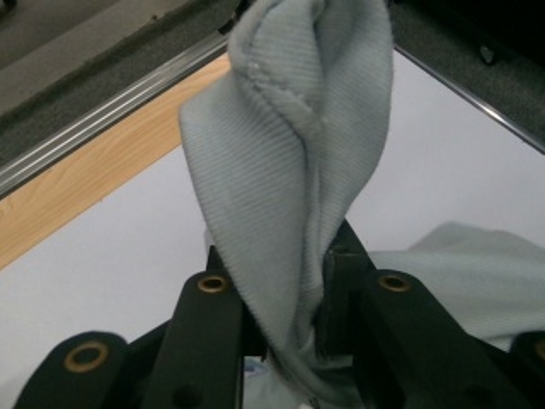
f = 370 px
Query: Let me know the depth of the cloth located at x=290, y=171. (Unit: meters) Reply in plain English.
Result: The distance from the camera to the cloth located at x=290, y=171 is 0.072 meters.
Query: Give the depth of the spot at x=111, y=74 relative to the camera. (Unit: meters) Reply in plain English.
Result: From the lens, the spot at x=111, y=74 is about 1.293 meters away.
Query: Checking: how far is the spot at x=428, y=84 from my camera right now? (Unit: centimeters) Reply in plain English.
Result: The z-distance from the camera to the spot at x=428, y=84 is 45.8 centimeters.
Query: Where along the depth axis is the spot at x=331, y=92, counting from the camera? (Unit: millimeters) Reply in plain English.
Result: Looking through the camera, the spot at x=331, y=92 is about 78 millimeters away.
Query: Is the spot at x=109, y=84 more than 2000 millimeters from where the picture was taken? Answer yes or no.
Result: no
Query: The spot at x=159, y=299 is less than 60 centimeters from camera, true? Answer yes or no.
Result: yes
